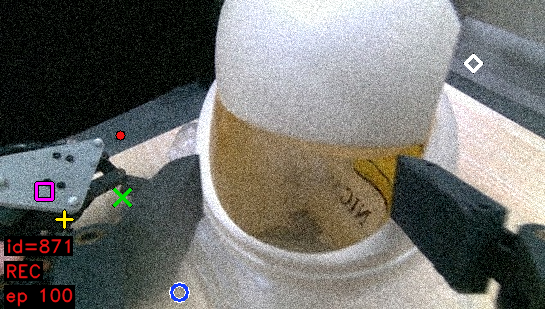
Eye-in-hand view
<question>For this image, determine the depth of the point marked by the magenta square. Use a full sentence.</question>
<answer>From where the picture was taken, the point marked by the magenta square is about 6.5 in away.</answer>
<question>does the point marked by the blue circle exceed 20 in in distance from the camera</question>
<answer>no</answer>
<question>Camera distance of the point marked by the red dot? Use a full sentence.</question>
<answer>Relative to the camera, the point marked by the red dot sits at a depth of 47.9 in.</answer>
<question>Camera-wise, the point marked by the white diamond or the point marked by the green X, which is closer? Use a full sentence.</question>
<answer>Checking the point marked by the white diamond against the point marked by the green X, the one with less depth is the point marked by the green X.</answer>
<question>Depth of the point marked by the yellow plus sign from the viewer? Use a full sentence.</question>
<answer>In this image, the depth of the point marked by the yellow plus sign is roughly 7.6 in.</answer>
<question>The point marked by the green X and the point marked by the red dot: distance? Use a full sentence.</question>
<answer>The real-world distance between the point marked by the green X and the point marked by the red dot is approximately 41.0 in.</answer>
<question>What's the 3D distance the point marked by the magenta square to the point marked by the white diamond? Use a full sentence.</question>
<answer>The Euclidean distance from the point marked by the magenta square to the point marked by the white diamond measures 78.3 in.</answer>
